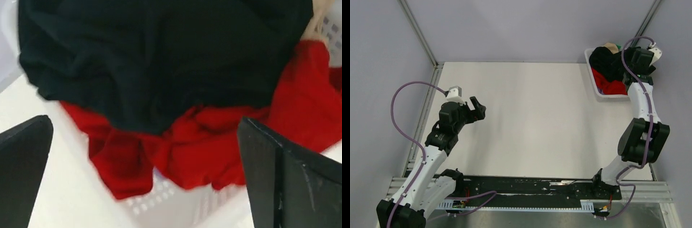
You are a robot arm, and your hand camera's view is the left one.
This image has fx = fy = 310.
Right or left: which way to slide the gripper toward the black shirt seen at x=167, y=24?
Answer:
Horizontally, the black shirt seen at x=167, y=24 is offset from the gripper to the right.
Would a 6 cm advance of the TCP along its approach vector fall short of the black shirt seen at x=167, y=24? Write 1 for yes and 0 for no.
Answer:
1
